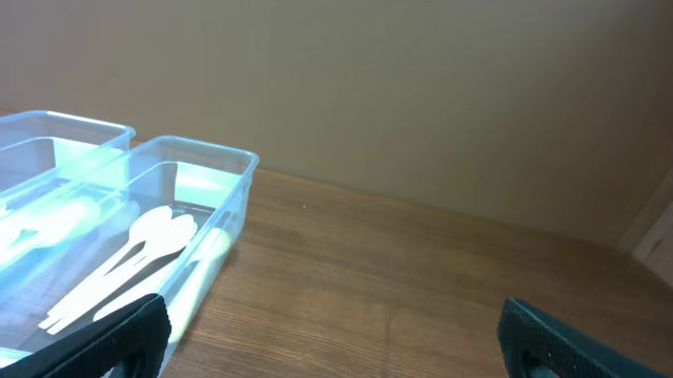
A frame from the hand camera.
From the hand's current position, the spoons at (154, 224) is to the left.
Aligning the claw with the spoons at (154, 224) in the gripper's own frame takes 210 mm to the left and 131 mm down.
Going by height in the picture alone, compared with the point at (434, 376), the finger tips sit higher.
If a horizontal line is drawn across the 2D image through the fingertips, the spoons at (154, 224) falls above it.
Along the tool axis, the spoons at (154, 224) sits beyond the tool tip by 267 mm.
